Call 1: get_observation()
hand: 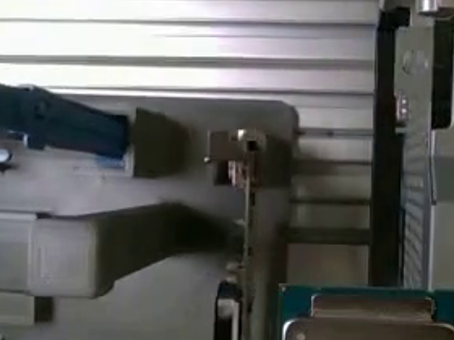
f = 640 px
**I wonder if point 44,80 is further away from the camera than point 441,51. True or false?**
True.

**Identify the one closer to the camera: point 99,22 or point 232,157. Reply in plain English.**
Going with point 232,157.

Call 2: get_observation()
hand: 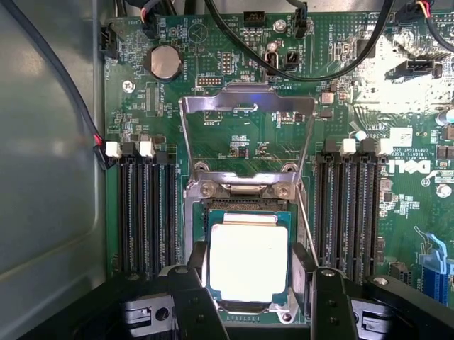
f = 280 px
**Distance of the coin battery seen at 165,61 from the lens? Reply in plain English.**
17.0 cm or so.

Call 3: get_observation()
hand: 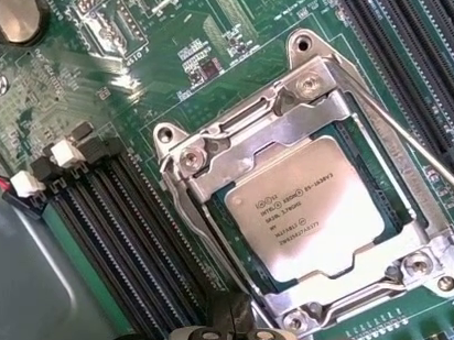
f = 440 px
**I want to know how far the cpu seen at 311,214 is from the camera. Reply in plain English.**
Roughly 14.6 cm.

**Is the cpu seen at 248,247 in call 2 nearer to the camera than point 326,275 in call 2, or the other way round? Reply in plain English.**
That's point 326,275 in call 2.

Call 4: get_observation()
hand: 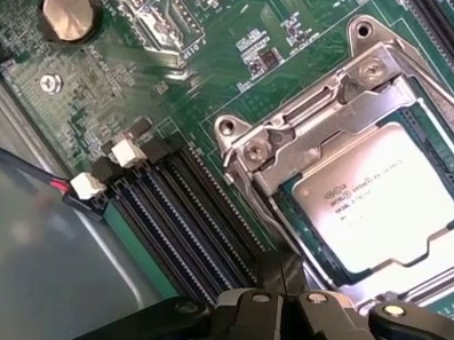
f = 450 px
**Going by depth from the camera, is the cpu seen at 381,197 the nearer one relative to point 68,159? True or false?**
True.

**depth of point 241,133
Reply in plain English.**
Estimated at 15.8 cm.

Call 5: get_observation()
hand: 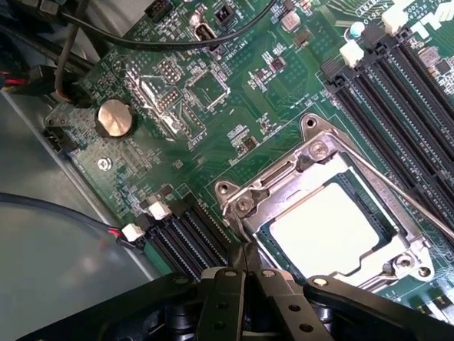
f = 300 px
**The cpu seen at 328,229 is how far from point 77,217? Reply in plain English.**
Best guess: 12.7 cm.

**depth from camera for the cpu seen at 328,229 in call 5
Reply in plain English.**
Around 15.0 cm.

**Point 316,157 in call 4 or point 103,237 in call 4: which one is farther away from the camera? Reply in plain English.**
I'd go with point 103,237 in call 4.

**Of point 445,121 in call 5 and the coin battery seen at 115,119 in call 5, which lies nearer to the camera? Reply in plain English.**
Point 445,121 in call 5 is in front.

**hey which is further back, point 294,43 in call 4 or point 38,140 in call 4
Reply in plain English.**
Point 38,140 in call 4 is the farther one.

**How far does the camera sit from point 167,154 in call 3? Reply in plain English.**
The camera is 15.5 cm from point 167,154 in call 3.

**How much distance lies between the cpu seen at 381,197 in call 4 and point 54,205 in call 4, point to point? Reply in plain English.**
It's about 11.5 cm.

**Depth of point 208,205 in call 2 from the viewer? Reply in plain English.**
Looks like 17.4 cm.

